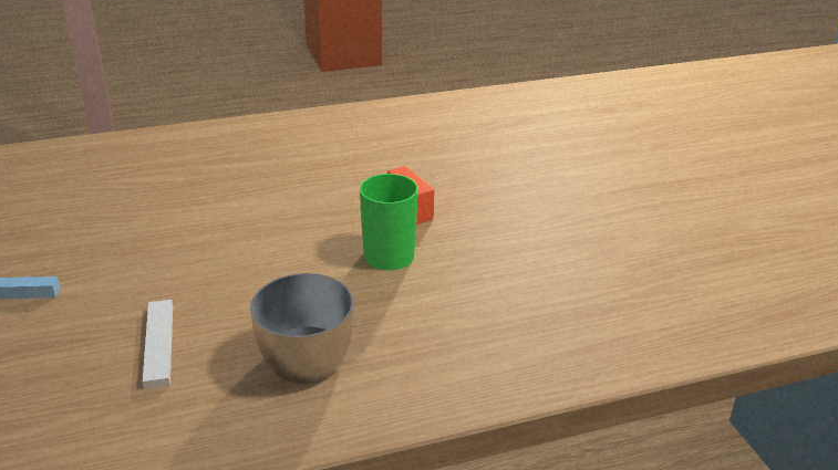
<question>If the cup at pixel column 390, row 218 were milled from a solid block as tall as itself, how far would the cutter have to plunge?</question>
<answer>2.4 inches</answer>
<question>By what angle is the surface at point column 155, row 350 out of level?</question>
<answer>0 deg</answer>
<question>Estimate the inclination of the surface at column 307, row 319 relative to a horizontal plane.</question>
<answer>71 deg</answer>
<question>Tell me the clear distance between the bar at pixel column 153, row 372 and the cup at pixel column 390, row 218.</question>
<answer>6.5 inches</answer>
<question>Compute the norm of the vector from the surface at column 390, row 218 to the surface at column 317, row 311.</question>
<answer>4.0 inches</answer>
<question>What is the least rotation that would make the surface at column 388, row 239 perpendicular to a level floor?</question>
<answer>2 deg</answer>
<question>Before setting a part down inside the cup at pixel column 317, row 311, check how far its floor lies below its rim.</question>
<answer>1.8 inches</answer>
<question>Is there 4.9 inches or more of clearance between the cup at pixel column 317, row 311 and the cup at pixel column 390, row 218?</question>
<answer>No</answer>
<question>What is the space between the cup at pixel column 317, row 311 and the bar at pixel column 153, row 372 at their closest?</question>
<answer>2.6 inches</answer>
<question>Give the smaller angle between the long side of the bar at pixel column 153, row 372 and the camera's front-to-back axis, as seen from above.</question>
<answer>13 deg</answer>
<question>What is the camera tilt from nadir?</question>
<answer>56 deg</answer>
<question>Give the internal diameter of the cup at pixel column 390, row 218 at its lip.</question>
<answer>1.8 inches</answer>
